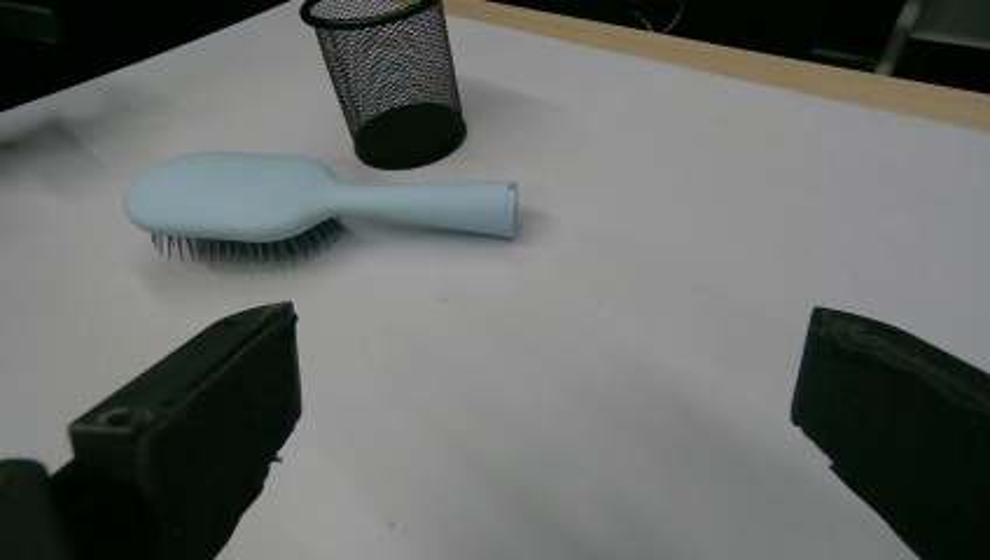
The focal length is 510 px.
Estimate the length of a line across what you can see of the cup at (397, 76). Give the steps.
Actual size ≈ 7.3 cm
Opposite edges: (337, 88), (452, 66)
Size in the image = sqrt((452 - 337)^2 + (88 - 66)^2) = 117 px
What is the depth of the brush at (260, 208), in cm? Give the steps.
Actual size ≈ 21.2 cm
Opposite edges: (124, 208), (514, 208)
Size in the image = 514 - 124 = 390 px
Depth = focal length * actual size / size in the image = 510 * 21.2 / 390 = 27.7 cm
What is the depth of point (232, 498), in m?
0.070
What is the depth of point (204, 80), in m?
0.488
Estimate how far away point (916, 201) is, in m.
0.262
